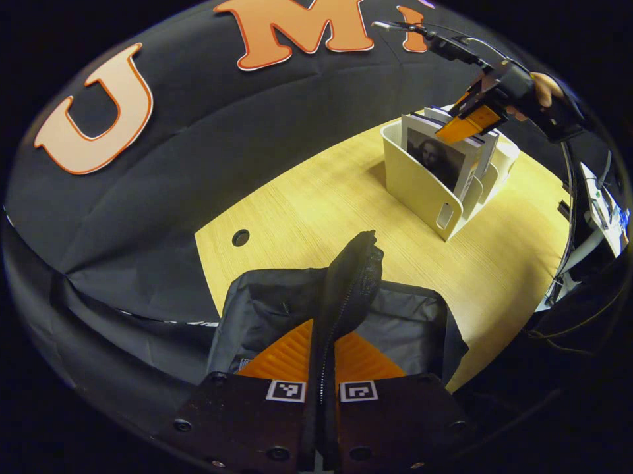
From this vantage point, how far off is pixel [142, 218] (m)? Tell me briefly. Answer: 0.45 m.
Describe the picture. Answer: A fisheye view from a gripper shows a black zipped item at a light wooden table, while another orange-fingered gripper reaches for the flat items in a pale holder, with big letters on a dark curtain behind.
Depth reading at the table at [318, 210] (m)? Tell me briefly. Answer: About 0.56 m from the camera.
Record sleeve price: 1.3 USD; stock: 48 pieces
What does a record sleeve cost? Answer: A record sleeve costs 1.3 USD.
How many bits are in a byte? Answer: Eight bits
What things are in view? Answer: A wooden table, a pale file holder with books or records in it, a black bag-like item with a zip, two grippers with orange fingers, large letters and a black curtain.
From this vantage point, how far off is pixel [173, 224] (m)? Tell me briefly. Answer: 0.54 m from the camera.
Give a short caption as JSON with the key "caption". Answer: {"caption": "A gripper reaching into a holder on a wooden table"}
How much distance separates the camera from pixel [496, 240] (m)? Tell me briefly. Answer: It's roughly 0.38 m from the lens.
